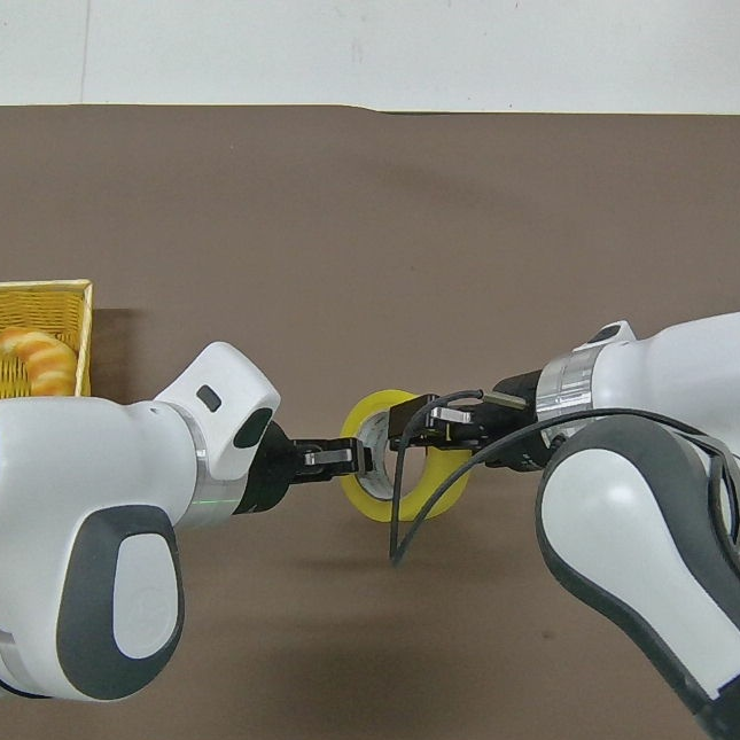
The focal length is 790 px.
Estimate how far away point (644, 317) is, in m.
0.899
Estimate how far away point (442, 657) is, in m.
0.849
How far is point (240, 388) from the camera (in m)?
0.521
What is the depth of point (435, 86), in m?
0.939
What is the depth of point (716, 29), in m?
0.959
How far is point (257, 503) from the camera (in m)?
0.582
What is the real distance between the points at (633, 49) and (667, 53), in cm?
4.0
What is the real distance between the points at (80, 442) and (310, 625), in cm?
46.7
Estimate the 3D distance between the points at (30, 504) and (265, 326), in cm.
49.9
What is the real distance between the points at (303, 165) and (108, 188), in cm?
22.8
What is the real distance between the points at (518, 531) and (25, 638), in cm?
54.5
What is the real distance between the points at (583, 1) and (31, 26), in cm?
66.9
